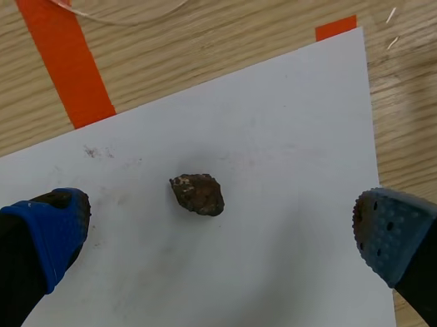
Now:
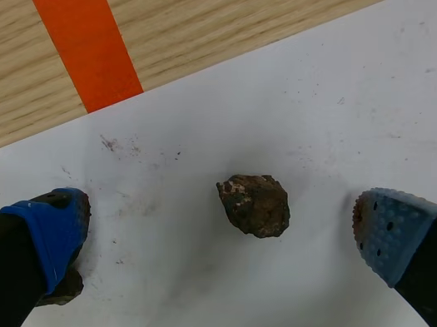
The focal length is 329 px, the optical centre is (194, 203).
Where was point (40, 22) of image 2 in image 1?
[43, 66]
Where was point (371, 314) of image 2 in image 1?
[294, 283]
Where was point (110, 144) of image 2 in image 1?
[91, 152]
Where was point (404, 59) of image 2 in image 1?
[290, 94]
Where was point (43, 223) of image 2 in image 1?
on the gripper
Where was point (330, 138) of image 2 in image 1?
[248, 146]
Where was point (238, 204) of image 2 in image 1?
[184, 190]
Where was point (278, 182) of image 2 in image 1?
[214, 178]
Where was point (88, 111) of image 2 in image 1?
[75, 127]
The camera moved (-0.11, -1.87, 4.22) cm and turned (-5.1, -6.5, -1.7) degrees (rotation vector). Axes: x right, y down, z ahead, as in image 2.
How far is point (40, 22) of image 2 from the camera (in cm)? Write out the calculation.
Match in image 1: (43, 66)
Lens distortion: small
Corrected for the turn = (43, 66) rotated by (5.1, 6.5, 1.7) degrees = (85, 33)
Disparity in x = 85 - 40 = 45 px
Pixels from centre = 85 - 194 = -109 px
Depth = (focal length * move right - pixels from centre * move ahead) / disparity = (329 * (-0.11) - (-109) * 4.22) / 45 = (-36.19 - (-459.98)) / 45 = 423.79 / 45 = 9.4 cm
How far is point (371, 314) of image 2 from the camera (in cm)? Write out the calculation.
Match in image 1: (294, 283)
Lens distortion: small
Corrected for the turn = (294, 283) rotated by (5.1, 6.5, 1.7) degrees = (332, 259)
Disparity in y = 259 - 314 = -55 px
Pixels from centre = 259 - 203 = 56 px
Depth = (focal length * move down - pixels from centre * move ahead) / disparity = (329 * (-1.87) - 56 * 4.22) / (-55) = (-615.23 - 236.32) / (-55) = -851.55 / (-55) = 15.5 cm
